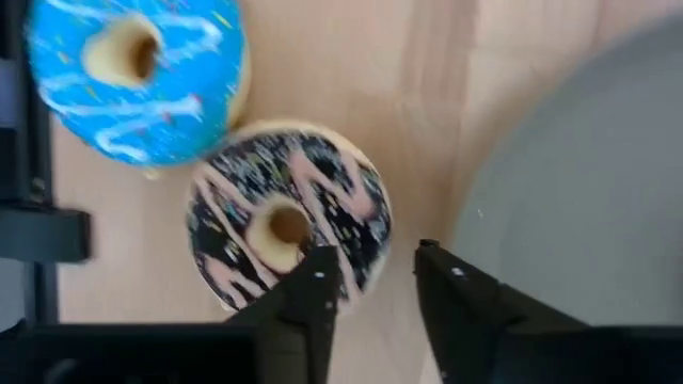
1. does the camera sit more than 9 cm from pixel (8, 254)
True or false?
True.
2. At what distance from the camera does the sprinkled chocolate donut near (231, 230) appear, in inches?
Depth: 5 in.
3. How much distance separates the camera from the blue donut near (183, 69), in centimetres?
It's about 12 cm away.
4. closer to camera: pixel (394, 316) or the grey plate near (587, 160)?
The grey plate near (587, 160) is closest.
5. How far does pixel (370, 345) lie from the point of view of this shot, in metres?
Roughly 0.16 m from the viewpoint.
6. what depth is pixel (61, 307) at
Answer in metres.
Around 0.18 m.
